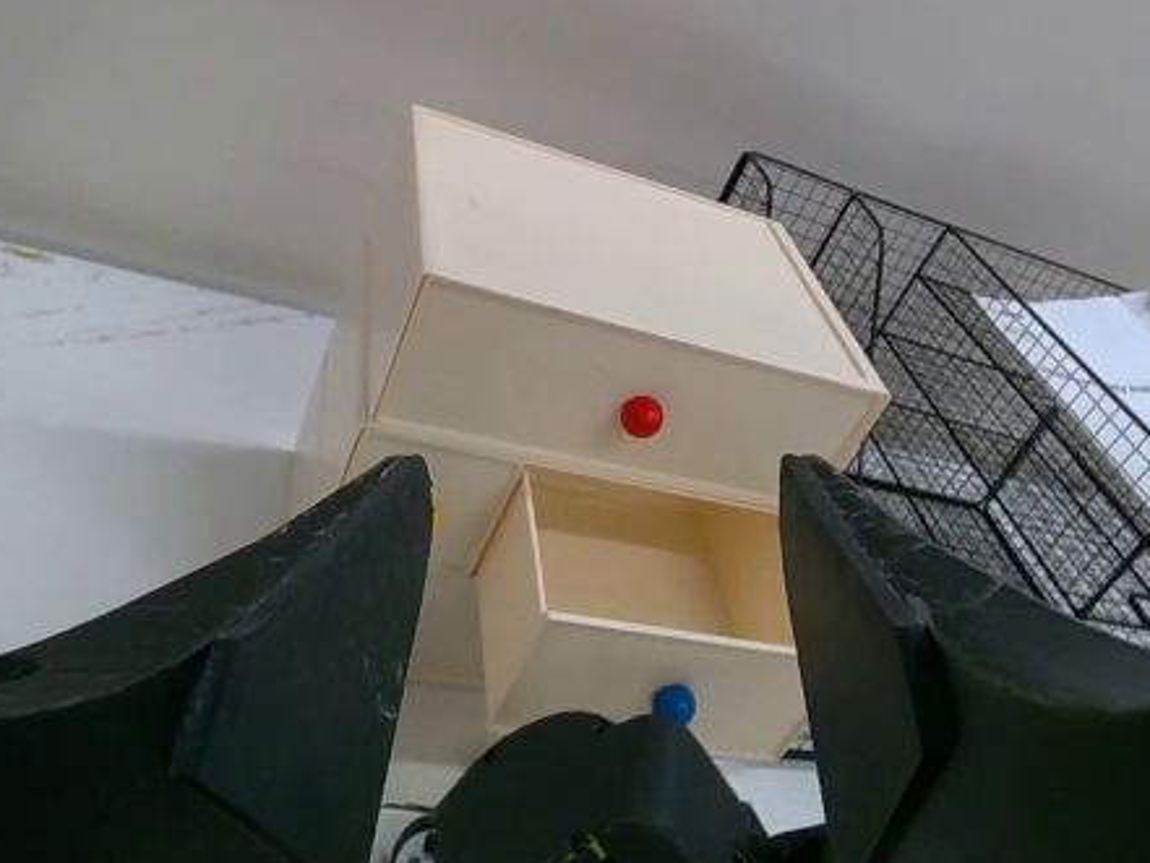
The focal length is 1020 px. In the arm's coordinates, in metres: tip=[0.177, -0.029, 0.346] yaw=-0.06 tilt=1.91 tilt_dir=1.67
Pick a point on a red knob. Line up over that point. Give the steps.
Red knob: pixel (640, 415)
Going straight down, the gripper lands: below the image
Gap right in the image ≈ 0.068 m
Gap up in the image ≈ 0.257 m
Image right, in the arm's axes = (cos(yaw), sin(yaw)) = (cos(-0.06), sin(-0.06)) = (0.998, -0.060)
Image up, in the arm's axes = (-sin(yaw), cos(yaw)) = (0.060, 0.998)
Move = gap right × image right + gap up × image up = 0.068 × (0.998, -0.060) + 0.257 × (0.060, 0.998) = (0.083, 0.252) m
New position = tip + move = (0.177, -0.029) + (0.083, 0.252) = (0.260, 0.223) m
Distance to move = √(0.083² + 0.252²) = 0.265 m
Lined up before the move (within 0.02 m)? 0.265 ≥ 0.02, so no
